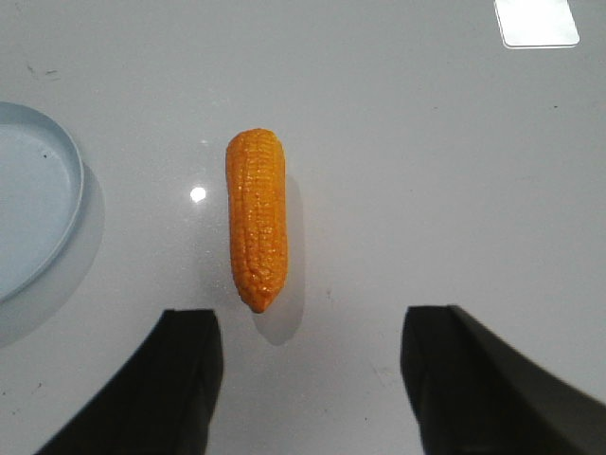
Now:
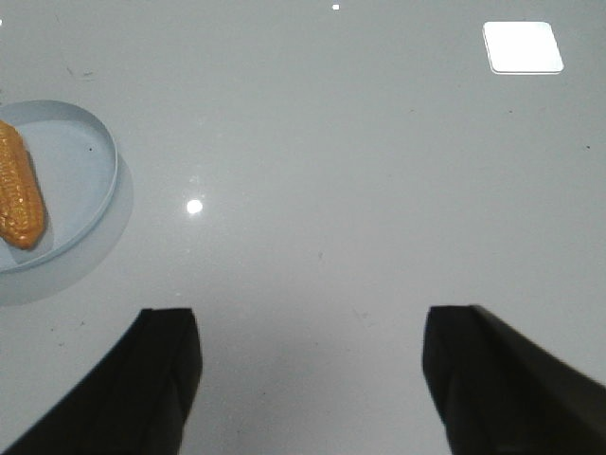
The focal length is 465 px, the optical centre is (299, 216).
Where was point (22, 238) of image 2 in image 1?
out of view
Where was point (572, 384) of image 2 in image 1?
on the gripper
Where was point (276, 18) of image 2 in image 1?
out of view
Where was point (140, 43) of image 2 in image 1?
[112, 33]
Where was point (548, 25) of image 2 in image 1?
out of view
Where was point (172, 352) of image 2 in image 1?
on the gripper
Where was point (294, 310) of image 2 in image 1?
[298, 365]
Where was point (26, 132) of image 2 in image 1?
out of view
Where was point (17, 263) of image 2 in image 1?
out of view
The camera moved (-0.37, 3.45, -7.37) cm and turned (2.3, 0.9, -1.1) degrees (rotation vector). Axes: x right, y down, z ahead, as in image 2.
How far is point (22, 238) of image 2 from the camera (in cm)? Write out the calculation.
Same point in image 1: out of view, so can't triangulate
Depth ≈ 38.6 cm
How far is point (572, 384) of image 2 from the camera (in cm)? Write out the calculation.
Same point in image 1: it moves with the camera, so can't triangulate
Depth ≈ 7.8 cm
